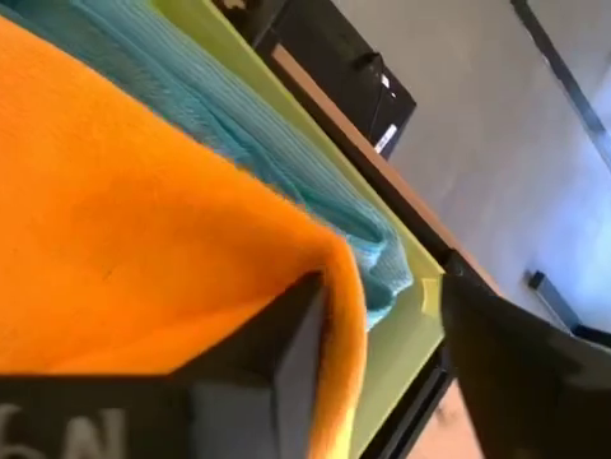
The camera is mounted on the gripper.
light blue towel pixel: [298, 166]
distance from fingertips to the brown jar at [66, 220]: Can't see any brown jar.
